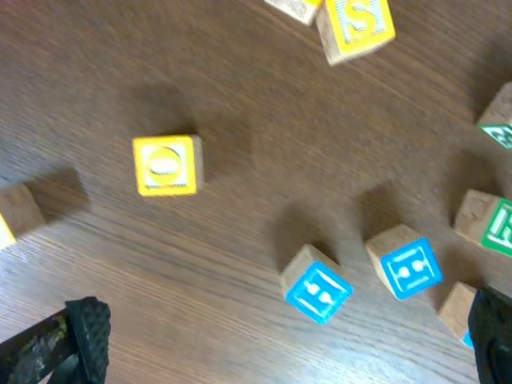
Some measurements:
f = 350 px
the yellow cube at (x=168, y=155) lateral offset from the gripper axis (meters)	left: 0.058
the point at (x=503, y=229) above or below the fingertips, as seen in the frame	above
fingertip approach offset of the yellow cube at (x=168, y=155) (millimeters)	101
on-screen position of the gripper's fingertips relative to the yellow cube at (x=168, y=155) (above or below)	below
